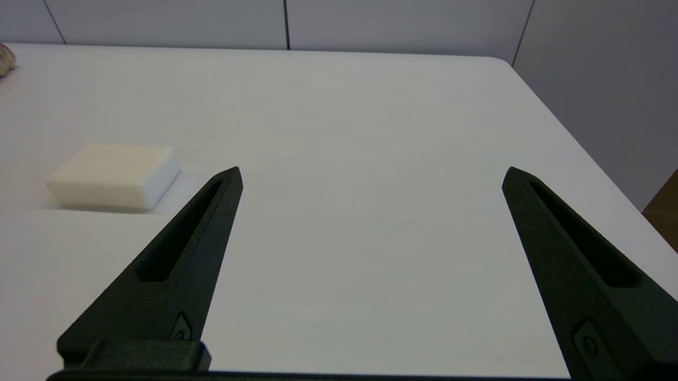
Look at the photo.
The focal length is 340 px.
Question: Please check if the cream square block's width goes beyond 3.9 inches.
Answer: nope

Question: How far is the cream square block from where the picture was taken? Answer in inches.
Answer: approx. 12.3 inches

